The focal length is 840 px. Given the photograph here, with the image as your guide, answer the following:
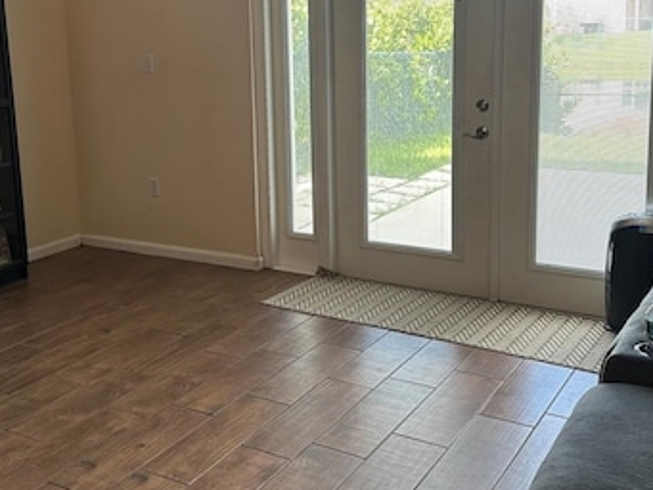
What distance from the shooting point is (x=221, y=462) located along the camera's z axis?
283cm

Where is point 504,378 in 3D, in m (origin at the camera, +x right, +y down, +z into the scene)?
(0.70, 0.52, 3.42)

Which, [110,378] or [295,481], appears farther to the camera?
[110,378]

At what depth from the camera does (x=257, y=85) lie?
180 inches

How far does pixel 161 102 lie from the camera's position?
4.90m

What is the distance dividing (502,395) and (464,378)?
193mm

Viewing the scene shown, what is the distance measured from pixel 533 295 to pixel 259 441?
5.89 feet

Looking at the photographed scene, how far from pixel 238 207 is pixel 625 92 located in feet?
7.13

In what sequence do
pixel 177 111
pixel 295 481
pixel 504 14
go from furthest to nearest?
pixel 177 111 > pixel 504 14 > pixel 295 481

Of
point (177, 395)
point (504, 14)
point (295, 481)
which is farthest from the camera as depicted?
point (504, 14)

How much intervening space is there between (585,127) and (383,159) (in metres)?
1.04

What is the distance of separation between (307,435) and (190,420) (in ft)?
1.46

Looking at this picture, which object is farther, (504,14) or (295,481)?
(504,14)

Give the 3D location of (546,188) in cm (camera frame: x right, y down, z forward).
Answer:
(104, -27, 403)

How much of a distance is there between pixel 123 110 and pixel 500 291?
2493 millimetres

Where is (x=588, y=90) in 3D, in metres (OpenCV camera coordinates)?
(1.19, -0.71, 3.83)

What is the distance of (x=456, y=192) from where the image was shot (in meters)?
4.25

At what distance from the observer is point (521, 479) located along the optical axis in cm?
272

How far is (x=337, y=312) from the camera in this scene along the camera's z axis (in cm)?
416

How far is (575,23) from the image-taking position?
12.4 feet

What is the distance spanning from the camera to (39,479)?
8.94ft

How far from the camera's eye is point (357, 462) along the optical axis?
111 inches

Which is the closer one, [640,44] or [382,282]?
[640,44]
